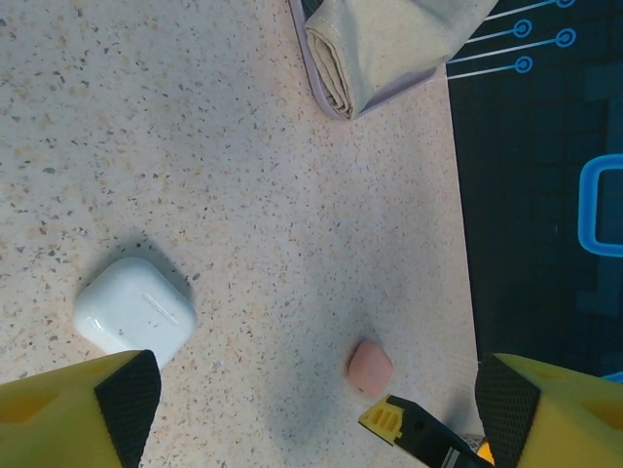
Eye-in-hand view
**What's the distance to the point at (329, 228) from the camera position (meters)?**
0.324 meters

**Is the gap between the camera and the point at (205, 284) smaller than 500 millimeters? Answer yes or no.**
Yes

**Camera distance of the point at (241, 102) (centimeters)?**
24.4 centimeters

